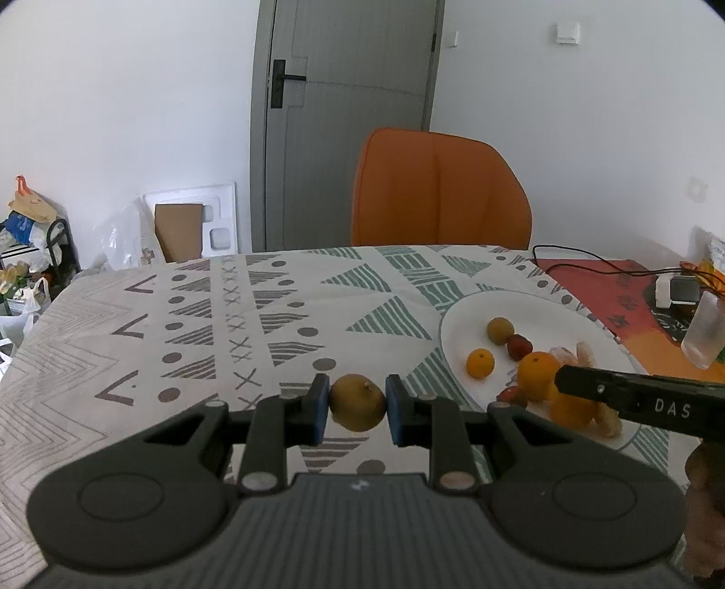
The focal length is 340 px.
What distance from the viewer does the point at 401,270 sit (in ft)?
1.406

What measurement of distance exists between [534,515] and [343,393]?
94 millimetres

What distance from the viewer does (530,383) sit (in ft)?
0.797

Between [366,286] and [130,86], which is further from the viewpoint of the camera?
[130,86]

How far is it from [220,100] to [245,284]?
1.318 meters

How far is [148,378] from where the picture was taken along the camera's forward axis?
0.234 meters

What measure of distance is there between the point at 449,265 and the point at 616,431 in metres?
0.316

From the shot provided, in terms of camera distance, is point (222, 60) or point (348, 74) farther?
point (348, 74)

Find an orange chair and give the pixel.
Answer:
[440, 190]

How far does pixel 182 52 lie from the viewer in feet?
3.343

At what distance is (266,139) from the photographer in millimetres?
1375

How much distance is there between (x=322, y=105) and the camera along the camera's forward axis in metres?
1.368

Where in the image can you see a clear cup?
(703, 331)

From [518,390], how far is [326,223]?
1.569 metres

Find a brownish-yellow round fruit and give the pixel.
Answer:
(357, 402)

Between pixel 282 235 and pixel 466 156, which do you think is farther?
pixel 282 235

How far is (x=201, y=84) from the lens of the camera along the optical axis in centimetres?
113.9

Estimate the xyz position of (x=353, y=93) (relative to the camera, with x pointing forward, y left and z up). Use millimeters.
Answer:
(1375, 29, 993)

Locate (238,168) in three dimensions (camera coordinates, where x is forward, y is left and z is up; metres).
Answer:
(1.418, 0.566, 0.633)

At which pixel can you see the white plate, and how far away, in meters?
[476, 304], 0.321 meters

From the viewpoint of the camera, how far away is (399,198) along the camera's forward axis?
68.3cm
